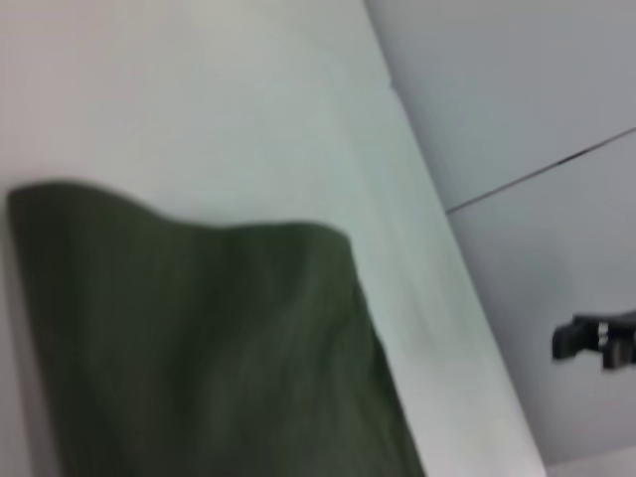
I want to know how far the spot at pixel (x=399, y=388) is from the spot at pixel (x=65, y=207). In cm, please. Answer in a sentence.
The vector from the spot at pixel (x=399, y=388) to the spot at pixel (x=65, y=207) has a length of 34.8 cm.
Find how much deeper the spot at pixel (x=433, y=310) is than the spot at pixel (x=65, y=207) in this image. In cm, please. Answer in a sentence.
The spot at pixel (x=433, y=310) sits deeper in the scene than the spot at pixel (x=65, y=207), by 41.1 cm.
distance camera the spot at pixel (x=543, y=411)
In cm, please. Answer in a sentence.
The camera sees the spot at pixel (x=543, y=411) at a depth of 84.9 cm.
Tell me the distance between the camera and the spot at pixel (x=421, y=54). In cm, please. Answer in a sentence.
The spot at pixel (x=421, y=54) appears at a camera distance of 92.3 cm.
